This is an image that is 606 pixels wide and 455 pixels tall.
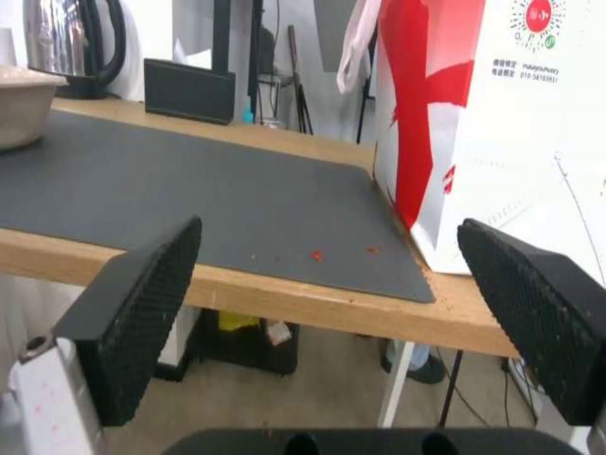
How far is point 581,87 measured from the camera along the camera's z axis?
26.6 centimetres

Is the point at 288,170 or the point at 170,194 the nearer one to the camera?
the point at 170,194

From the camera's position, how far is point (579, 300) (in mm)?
72

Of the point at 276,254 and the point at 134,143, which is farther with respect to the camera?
the point at 134,143

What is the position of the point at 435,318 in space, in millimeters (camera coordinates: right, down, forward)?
(111, 58, 252)

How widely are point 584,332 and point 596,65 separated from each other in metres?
0.301

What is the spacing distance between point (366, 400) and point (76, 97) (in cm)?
133.5

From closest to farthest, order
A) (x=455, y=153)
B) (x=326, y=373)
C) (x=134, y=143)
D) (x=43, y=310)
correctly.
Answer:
(x=455, y=153) < (x=134, y=143) < (x=43, y=310) < (x=326, y=373)

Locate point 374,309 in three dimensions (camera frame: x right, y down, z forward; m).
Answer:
(0.060, 0.052, 0.251)

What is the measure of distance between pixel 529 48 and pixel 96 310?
13.31 inches

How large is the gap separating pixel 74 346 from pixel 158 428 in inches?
48.37

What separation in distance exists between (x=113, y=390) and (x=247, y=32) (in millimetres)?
1432

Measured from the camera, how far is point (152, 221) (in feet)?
1.014

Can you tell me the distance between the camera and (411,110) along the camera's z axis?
333 mm

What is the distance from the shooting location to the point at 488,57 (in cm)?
26.8

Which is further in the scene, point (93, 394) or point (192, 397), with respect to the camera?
point (192, 397)

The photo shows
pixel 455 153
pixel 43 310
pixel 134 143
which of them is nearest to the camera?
pixel 455 153

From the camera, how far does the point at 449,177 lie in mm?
297

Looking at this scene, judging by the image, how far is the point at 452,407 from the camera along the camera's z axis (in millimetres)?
1362

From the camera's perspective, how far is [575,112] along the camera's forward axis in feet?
0.887

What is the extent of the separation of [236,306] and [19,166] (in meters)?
0.315

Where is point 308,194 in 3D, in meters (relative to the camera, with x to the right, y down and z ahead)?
(0.010, -0.035, 0.455)

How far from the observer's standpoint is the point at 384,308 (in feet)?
0.825
